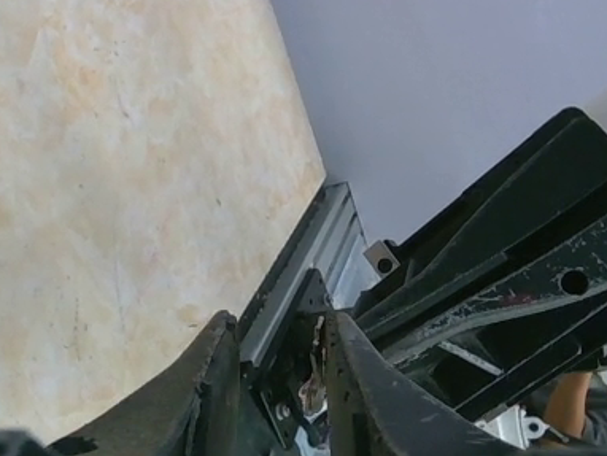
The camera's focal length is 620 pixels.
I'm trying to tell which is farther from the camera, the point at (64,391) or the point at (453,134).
point at (453,134)

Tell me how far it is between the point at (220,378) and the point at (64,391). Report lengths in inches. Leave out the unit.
9.0

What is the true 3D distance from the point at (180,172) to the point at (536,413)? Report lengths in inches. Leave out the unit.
53.0

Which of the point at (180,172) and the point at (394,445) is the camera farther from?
point at (180,172)

